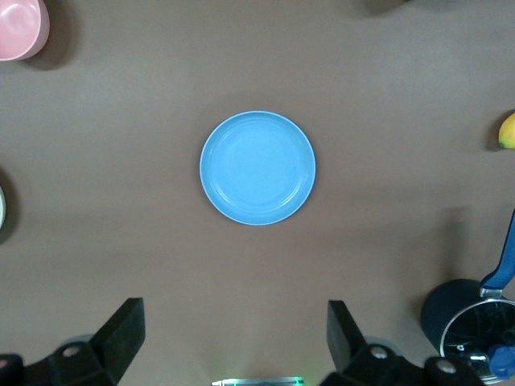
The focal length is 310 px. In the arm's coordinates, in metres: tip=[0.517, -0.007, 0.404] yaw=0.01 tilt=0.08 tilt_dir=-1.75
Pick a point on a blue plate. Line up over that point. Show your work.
Blue plate: at (257, 168)
Spot straight below the gripper: (254, 183)
Error right in the image ≈ 0.005 m
Error up in the image ≈ 0.027 m
Image right, in the arm's axes = (cos(yaw), sin(yaw)) = (cos(0.01), sin(0.01)) = (1.000, 0.010)
Image up, in the arm's axes = (-sin(yaw), cos(yaw)) = (-0.010, 1.000)
Move = error right * image right + error up * image up = 0.005 * (1.000, 0.010) + 0.027 * (-0.010, 1.000) = (0.005, 0.027) m
New position = tip + move = (0.517, -0.007) + (0.005, 0.027) = (0.522, 0.020) m
Distance to move = sqrt(0.005^2 + 0.027^2) = 0.027 m
Lined up to begin with (within 0.02 m)? 0.027 >= 0.02, so no
